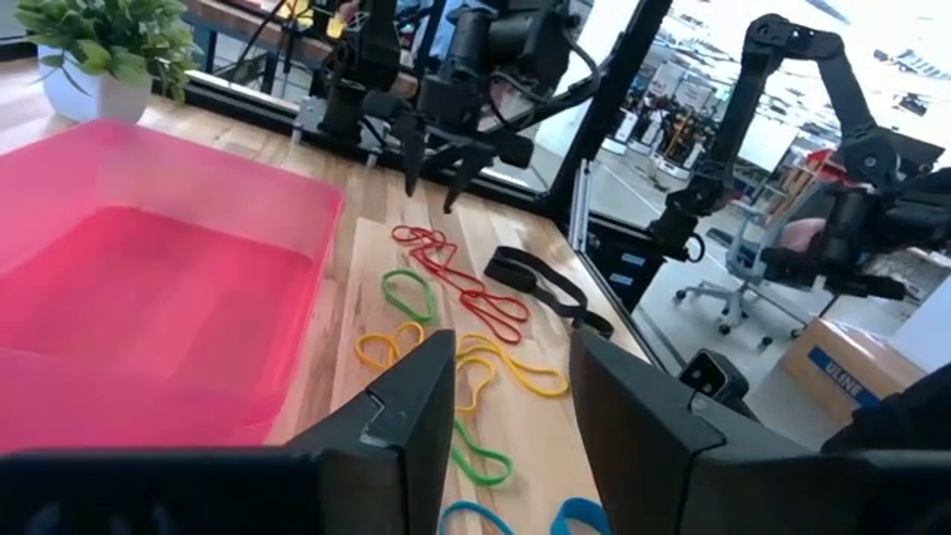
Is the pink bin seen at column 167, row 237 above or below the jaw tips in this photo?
above
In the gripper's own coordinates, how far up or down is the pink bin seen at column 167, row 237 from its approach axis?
down by 4.8 centimetres
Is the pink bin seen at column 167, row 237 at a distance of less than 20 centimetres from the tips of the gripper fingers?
nope
